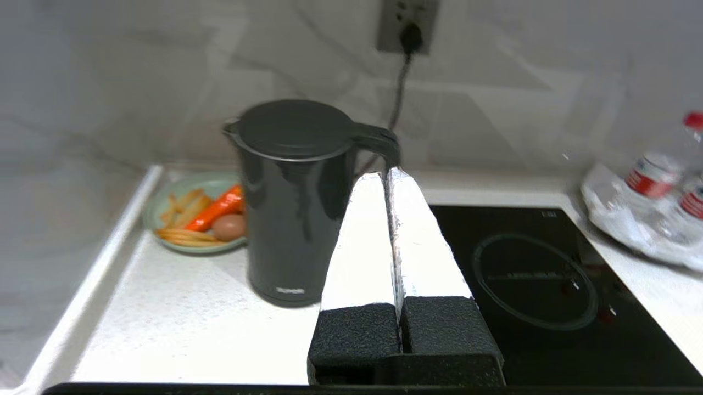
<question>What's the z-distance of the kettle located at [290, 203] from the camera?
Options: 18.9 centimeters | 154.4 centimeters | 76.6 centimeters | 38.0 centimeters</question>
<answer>38.0 centimeters</answer>
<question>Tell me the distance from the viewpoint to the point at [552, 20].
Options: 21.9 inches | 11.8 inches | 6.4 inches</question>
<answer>21.9 inches</answer>
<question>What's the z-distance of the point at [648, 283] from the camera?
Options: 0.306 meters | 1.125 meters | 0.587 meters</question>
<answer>0.587 meters</answer>
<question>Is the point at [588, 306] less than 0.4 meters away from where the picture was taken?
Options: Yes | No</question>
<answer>No</answer>
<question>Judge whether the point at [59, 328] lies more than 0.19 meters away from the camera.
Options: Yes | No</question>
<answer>Yes</answer>
